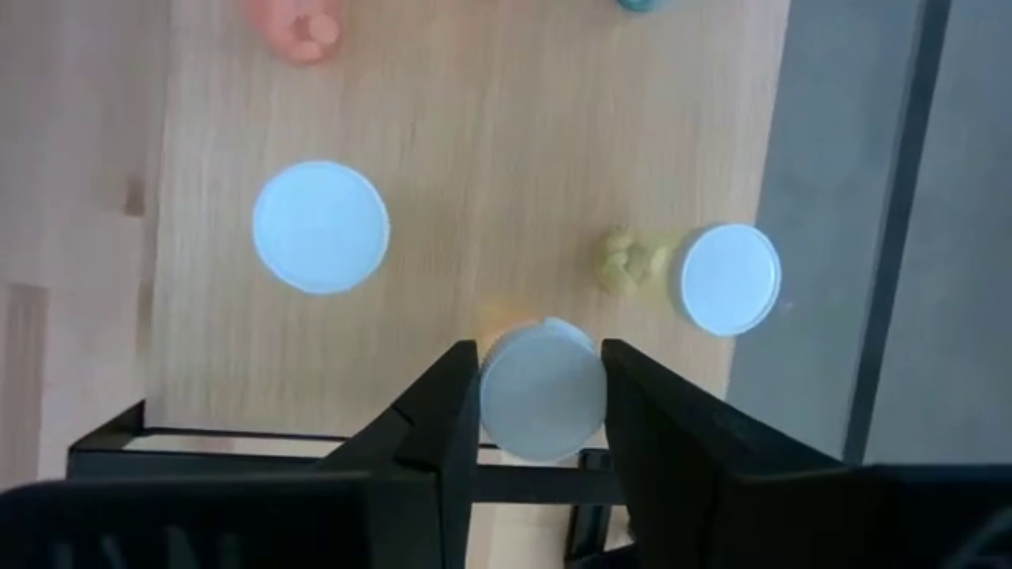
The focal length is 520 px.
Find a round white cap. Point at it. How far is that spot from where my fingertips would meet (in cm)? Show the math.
Where the fingertips would meet: at (552, 371), depth ≈ 10.9 cm
Round white cap: at (729, 283), depth ≈ 12.0 cm
Forward = object depth − fingertip depth = 12.0 − 10.9 = 1.1 cm
Right of the fingertips ≈ 4.2 cm
Down from the fingertips ≈ -1.9 cm
Straight-line distance = √(forward² + right² + down²) = √(1.1² + 4.2² + (-1.9)²) = 4.7 cm
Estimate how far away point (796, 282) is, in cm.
114.5
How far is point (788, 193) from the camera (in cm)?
111.7
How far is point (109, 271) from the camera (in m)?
0.28
